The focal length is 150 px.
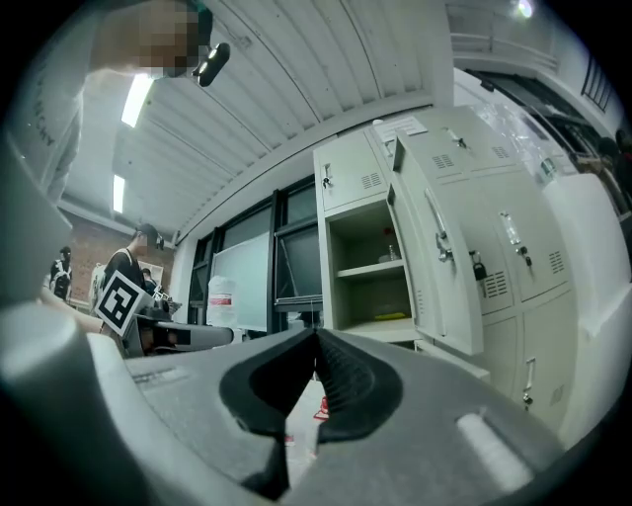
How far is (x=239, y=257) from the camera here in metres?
2.129

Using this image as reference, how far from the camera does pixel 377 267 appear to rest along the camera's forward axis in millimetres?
491

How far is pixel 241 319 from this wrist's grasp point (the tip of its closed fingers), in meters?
2.123

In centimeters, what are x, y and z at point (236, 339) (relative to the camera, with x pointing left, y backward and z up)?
(72.5, -113.8, -79.1)

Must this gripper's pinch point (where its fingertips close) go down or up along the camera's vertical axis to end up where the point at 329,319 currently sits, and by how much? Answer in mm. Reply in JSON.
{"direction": "down", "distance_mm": 170}

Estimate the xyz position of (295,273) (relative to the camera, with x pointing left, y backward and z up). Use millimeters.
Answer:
(241, -1685, -244)

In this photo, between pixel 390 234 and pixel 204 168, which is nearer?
pixel 390 234

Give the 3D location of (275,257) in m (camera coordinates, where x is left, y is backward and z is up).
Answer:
(0.472, -1.648, -0.061)

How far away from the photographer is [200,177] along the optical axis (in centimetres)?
186.2

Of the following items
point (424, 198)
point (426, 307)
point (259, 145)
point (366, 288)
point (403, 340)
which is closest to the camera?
point (424, 198)

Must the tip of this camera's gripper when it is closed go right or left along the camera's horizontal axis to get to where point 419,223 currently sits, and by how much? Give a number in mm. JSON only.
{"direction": "right", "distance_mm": 236}

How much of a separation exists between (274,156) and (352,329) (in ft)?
6.746

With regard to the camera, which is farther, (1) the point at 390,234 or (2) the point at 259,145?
(2) the point at 259,145

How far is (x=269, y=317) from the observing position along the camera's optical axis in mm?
1437

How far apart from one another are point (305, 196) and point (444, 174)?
5.717 ft

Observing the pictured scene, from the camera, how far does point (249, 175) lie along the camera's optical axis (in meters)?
1.889

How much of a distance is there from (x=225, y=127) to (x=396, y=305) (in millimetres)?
2370

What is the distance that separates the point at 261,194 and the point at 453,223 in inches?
90.42

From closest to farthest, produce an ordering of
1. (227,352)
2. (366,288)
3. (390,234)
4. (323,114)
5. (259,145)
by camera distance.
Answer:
1. (227,352)
2. (390,234)
3. (366,288)
4. (323,114)
5. (259,145)

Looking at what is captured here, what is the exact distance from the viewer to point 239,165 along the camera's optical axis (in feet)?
6.028

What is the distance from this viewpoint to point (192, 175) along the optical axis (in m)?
1.776

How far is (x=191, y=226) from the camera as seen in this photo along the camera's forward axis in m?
2.748

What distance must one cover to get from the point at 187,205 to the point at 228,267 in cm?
166.5

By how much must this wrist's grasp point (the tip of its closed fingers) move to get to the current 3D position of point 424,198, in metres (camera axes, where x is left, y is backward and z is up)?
(-0.220, -0.142, 0.160)

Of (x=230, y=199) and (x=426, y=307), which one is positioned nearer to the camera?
(x=426, y=307)

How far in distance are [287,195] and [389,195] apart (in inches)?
74.21

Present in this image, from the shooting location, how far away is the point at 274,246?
167.8 centimetres
